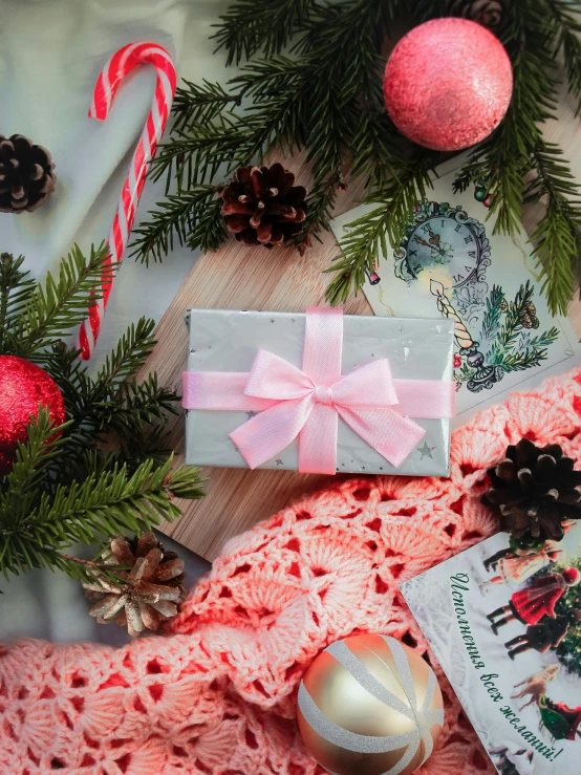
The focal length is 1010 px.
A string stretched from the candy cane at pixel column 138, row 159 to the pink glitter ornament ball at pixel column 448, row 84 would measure 6 inches.
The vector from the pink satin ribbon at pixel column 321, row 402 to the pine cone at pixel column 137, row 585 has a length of 5 inches.
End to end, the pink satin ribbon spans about 5 inches.
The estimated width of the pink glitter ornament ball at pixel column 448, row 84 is 2 inches.
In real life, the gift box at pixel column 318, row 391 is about 5 inches long.
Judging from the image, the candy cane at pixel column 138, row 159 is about 6 inches long.
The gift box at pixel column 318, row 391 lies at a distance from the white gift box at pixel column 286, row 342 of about 1 inch.
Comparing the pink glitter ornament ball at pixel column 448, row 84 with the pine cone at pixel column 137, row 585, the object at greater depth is the pine cone.
